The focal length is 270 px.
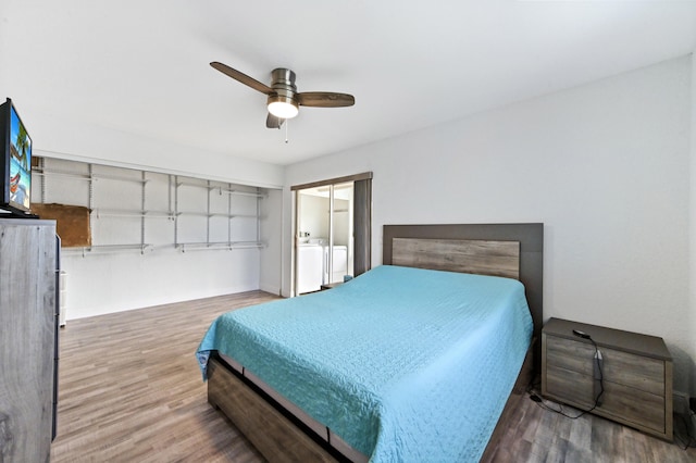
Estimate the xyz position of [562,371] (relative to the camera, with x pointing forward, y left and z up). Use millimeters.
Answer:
(1970, -1563, -1017)

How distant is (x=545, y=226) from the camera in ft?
7.79

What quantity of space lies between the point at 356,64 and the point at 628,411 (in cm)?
296

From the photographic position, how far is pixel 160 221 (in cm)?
447

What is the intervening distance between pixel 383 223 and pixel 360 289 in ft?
3.64

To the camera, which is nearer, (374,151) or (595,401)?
(595,401)

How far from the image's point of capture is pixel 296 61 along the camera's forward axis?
1941 mm

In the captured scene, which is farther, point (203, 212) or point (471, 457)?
point (203, 212)

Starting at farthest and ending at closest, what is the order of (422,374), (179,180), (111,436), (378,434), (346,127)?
1. (179,180)
2. (346,127)
3. (111,436)
4. (422,374)
5. (378,434)

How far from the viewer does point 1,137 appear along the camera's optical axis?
3.51ft

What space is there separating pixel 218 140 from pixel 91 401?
3.04 meters

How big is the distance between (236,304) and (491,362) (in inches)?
156

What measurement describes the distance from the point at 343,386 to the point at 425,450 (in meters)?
0.38

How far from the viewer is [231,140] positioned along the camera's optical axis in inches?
146

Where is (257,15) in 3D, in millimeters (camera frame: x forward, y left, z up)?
(1539, 516, 1227)

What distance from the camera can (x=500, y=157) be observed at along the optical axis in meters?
2.63

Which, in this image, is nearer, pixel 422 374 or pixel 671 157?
pixel 422 374

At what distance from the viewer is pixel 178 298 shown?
466cm

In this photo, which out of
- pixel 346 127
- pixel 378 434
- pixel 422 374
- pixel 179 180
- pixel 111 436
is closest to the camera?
pixel 378 434

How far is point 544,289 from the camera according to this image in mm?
2369

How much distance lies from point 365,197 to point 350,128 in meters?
0.93

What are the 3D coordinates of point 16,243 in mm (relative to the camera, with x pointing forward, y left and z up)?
(976, 1194, -45)

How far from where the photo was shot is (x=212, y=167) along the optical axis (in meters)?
4.21
